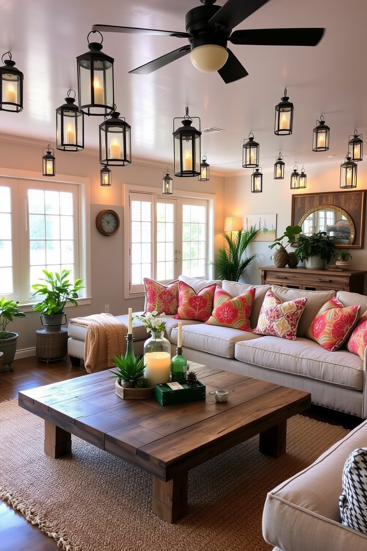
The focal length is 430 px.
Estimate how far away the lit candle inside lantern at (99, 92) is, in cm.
177.1
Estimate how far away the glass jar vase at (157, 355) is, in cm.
263.5
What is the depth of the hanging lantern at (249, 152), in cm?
341.6
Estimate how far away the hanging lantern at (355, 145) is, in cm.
350.0
